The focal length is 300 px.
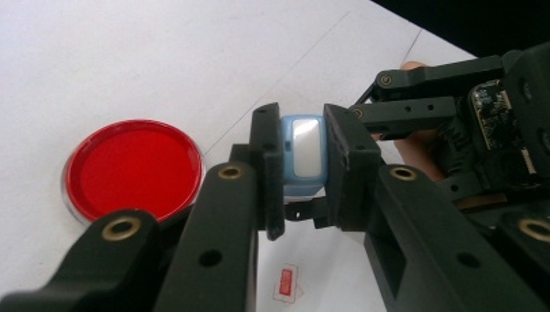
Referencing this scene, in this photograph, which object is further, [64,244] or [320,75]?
[320,75]

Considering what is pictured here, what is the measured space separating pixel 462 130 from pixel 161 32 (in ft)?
0.838

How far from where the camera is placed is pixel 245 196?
0.231ft

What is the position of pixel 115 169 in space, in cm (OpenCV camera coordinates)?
(-9.6, 0.8, 17.8)

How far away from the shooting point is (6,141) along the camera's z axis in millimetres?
183

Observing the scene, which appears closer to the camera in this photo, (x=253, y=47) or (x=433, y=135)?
(x=433, y=135)

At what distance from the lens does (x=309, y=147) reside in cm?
10.4

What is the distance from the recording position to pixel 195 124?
0.225m

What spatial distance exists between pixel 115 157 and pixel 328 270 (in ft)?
0.497

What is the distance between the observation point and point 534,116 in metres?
0.097

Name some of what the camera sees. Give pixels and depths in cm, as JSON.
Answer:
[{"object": "small blue-and-white block", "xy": [304, 154], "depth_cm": 10.3}, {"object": "red-printed label", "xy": [286, 282], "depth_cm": 17.8}]

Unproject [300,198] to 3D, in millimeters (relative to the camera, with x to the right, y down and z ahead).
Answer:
(11, 19, 134)

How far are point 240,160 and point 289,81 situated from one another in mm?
200

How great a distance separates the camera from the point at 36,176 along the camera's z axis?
17.6cm

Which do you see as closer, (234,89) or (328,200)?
(328,200)

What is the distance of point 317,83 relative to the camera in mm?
287

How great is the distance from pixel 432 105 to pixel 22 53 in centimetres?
27.6

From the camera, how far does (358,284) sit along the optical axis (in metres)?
0.189
